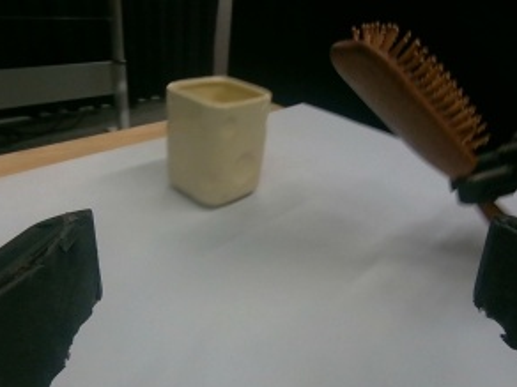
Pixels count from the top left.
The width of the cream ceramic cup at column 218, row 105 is 9.6 centimetres.
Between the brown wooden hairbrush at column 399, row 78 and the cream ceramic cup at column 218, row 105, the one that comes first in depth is the brown wooden hairbrush.
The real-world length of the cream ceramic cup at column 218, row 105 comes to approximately 14.0 centimetres.
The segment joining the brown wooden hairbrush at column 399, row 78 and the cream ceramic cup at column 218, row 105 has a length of 14.8 centimetres.
